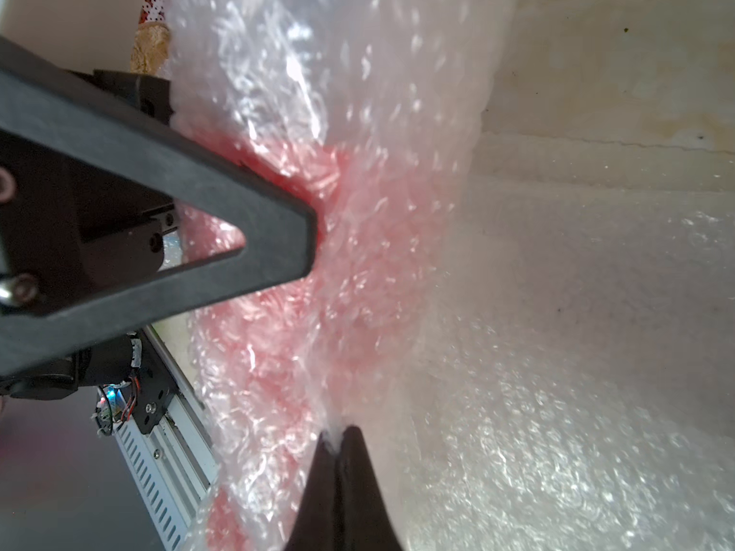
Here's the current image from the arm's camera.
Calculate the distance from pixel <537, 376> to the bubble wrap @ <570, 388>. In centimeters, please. Approx. 1.8 centimeters
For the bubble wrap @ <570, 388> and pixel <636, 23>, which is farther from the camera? Pixel <636, 23>
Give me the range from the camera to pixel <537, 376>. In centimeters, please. Approx. 22.1 centimeters
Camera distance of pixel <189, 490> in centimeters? Approx. 32.9 centimeters
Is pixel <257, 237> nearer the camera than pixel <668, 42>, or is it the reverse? Pixel <257, 237>
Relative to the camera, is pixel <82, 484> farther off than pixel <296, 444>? Yes
